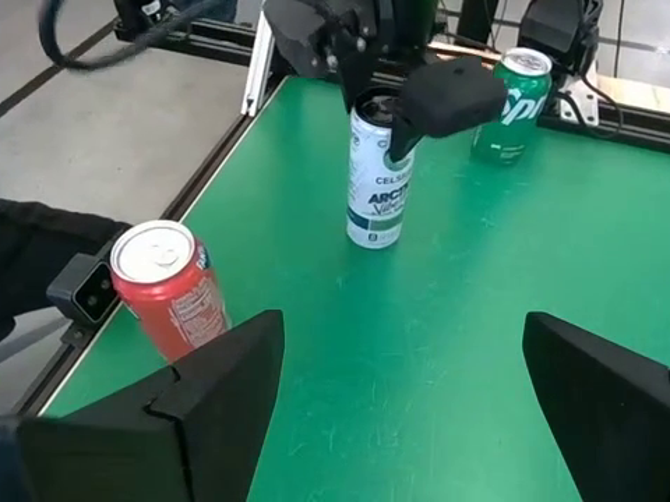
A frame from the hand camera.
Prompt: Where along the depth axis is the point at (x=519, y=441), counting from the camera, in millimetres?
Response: I'd say 349 mm.

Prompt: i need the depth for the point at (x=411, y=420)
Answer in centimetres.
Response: Depth: 36.0 cm.

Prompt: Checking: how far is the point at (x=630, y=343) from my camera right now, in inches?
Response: 15.9 in from the camera.

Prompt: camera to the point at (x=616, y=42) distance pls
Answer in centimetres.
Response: It's 251.8 cm away.

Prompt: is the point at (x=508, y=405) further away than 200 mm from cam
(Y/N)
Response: Y

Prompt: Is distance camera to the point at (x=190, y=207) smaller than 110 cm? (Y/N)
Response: Y

